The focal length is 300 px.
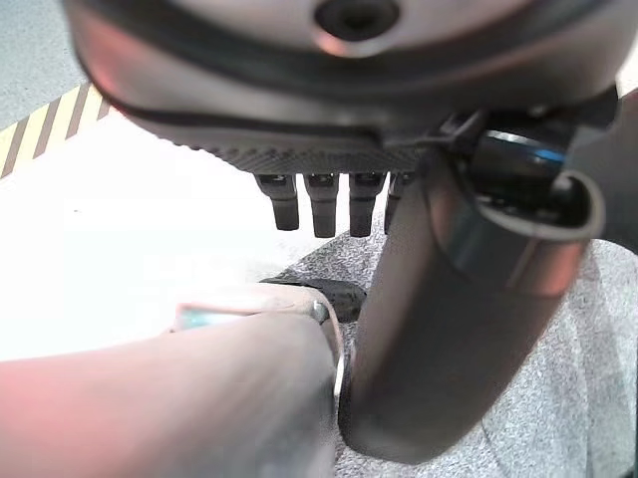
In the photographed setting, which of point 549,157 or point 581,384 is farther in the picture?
point 581,384

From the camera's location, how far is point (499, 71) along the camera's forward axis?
0.057 metres

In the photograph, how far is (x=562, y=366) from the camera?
553 millimetres

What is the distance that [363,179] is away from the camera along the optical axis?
0.447 feet

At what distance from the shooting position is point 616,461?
0.537 meters

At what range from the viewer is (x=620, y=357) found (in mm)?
570

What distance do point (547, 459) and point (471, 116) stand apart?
694 millimetres

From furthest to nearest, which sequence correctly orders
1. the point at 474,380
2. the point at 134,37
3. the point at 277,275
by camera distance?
1. the point at 277,275
2. the point at 474,380
3. the point at 134,37

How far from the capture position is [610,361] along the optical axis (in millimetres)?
566

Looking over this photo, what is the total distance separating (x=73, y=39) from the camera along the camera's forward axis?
5.3 cm

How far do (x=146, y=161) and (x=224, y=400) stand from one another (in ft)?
1.925

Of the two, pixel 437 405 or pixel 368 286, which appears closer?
pixel 437 405

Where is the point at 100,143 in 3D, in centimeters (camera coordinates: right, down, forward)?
(-42.4, -19.7, 54.9)

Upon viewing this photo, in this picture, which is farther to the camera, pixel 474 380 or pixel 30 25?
pixel 30 25

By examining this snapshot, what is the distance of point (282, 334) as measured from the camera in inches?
6.25

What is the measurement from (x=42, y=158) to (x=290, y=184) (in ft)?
2.172

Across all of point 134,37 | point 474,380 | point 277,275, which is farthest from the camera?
point 277,275

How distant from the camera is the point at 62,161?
53.8cm

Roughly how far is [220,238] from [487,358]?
1.726 ft

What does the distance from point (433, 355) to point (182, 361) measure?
0.080 meters

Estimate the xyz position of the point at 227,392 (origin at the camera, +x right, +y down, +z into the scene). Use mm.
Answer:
(-35, 46, 100)

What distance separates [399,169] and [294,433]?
10.0 cm

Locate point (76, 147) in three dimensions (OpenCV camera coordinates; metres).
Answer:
(-0.464, -0.189, 0.544)
